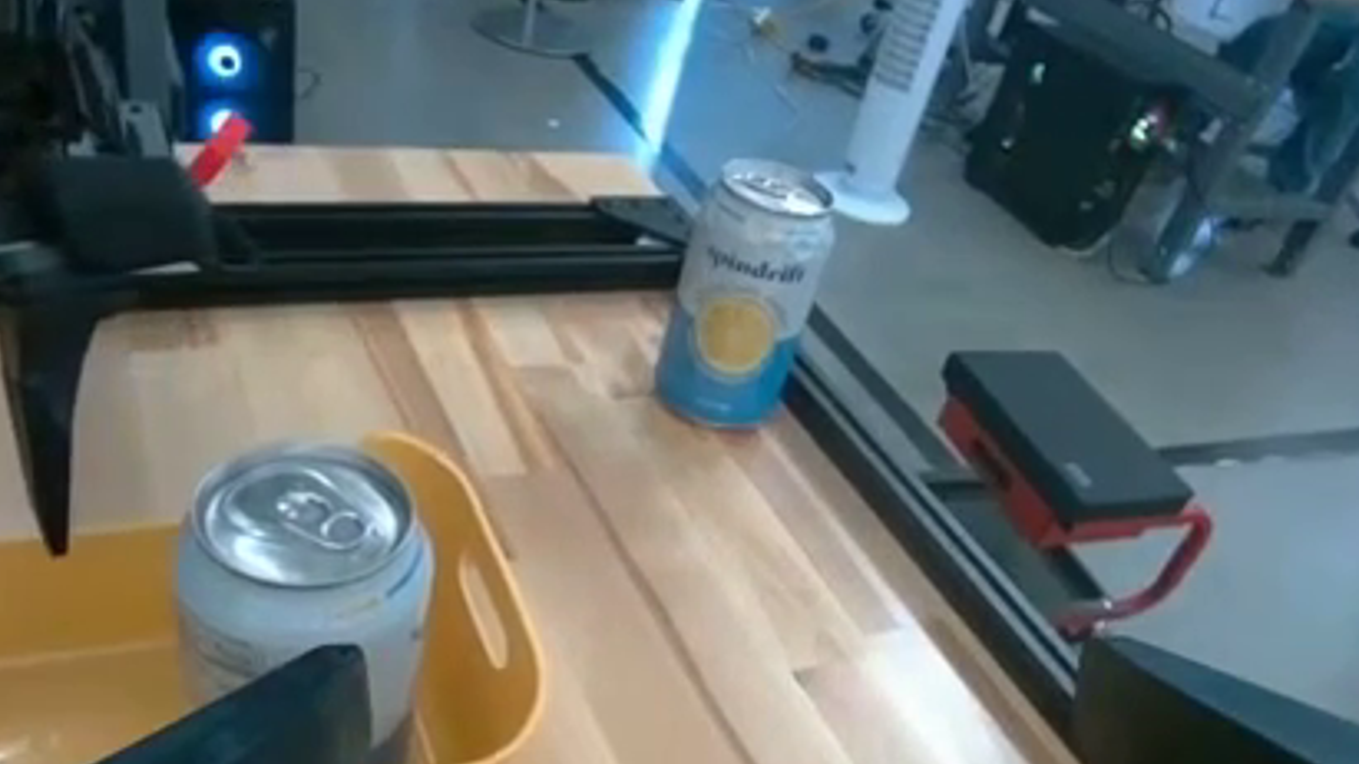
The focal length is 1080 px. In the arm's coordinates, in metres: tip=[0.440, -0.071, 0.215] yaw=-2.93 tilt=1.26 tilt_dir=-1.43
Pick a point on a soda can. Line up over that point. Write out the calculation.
Soda can: at (762, 229)
Spot straight below the gripper: below the image
Offset right in the image ≈ 0.060 m
Offset up in the image ≈ 0.380 m
Image right, in the arm's axes = (cos(yaw), sin(yaw)) = (cos(-2.93), sin(-2.93)) = (-0.978, -0.210)
Image up, in the arm's axes = (-sin(yaw), cos(yaw)) = (0.210, -0.978)
Move = offset right × image right + offset up × image up = 0.060 × (-0.978, -0.210) + 0.380 × (0.210, -0.978) = (0.021, -0.384) m
Goal = tip + move = (0.440, -0.071) + (0.021, -0.384) = (0.461, -0.455) m
Distance to move = √(0.021² + (-0.384)²) = 0.385 m
Already lined up (within 0.02 m)? 0.385 ≥ 0.02, so no
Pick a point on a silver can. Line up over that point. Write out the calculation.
Silver can: at (305, 553)
Spot straight below the gripper: below the image
Offset right in the image ≈ -0.075 m
Offset up in the image ≈ 0.121 m
Image right, in the arm's axes = (cos(yaw), sin(yaw)) = (cos(-2.93), sin(-2.93)) = (-0.978, -0.210)
Image up, in the arm's axes = (-sin(yaw), cos(yaw)) = (0.210, -0.978)
Move = offset right × image right + offset up × image up = -0.075 × (-0.978, -0.210) + 0.121 × (0.210, -0.978) = (0.099, -0.103) m
Goal = tip + move = (0.440, -0.071) + (0.099, -0.103) = (0.539, -0.174) m
Distance to move = √(0.099² + (-0.103)²) = 0.143 m
Already lined up (within 0.02 m)? 0.143 ≥ 0.02, so no
